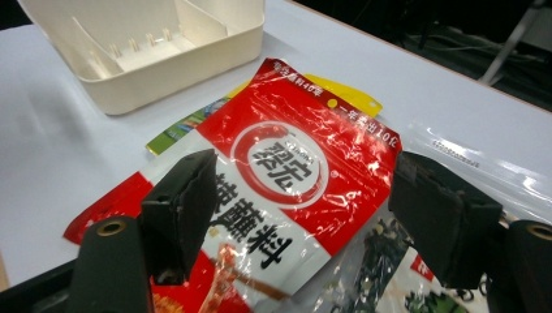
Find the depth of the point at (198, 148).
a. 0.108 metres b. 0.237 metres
b.
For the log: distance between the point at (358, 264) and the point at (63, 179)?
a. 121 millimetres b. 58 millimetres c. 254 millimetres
c.
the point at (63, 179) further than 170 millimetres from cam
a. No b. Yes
b.
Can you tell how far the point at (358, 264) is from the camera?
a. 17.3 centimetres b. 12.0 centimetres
a.
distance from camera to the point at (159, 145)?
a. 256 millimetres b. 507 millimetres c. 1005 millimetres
a.
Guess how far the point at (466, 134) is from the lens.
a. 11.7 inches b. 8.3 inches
a.
